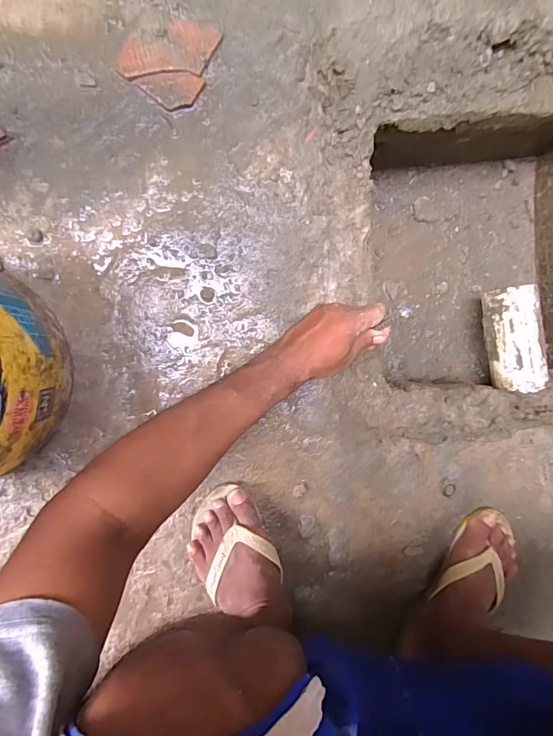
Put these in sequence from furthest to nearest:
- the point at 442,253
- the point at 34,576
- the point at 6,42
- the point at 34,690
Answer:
the point at 442,253, the point at 6,42, the point at 34,576, the point at 34,690

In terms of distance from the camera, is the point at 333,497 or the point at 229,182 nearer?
the point at 229,182

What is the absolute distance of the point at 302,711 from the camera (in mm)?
203

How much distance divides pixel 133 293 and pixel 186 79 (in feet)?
0.89

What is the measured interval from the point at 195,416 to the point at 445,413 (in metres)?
0.41

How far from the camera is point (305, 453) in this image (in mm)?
562

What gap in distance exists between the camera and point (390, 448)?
0.58 metres

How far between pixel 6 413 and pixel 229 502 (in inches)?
11.03

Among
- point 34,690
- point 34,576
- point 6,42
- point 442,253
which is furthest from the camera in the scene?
point 442,253

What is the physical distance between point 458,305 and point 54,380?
71.6cm

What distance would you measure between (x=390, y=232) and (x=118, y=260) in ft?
1.69

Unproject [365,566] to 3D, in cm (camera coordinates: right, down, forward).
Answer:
(12.7, 28.5, 58.1)

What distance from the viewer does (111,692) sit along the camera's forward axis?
0.588ft

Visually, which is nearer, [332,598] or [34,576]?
[34,576]

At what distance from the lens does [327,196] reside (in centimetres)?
55.7

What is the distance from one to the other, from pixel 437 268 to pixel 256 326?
1.465 ft

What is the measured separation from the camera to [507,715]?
1.201ft

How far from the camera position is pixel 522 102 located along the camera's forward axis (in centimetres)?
57.9

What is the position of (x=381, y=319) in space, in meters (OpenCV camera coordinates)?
(0.114, -0.053, 0.442)

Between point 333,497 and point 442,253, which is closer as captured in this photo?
point 333,497

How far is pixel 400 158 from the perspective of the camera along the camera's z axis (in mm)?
707

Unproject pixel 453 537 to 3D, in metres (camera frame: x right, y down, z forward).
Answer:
(0.259, 0.249, 0.594)

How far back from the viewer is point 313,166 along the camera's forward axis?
20.98 inches
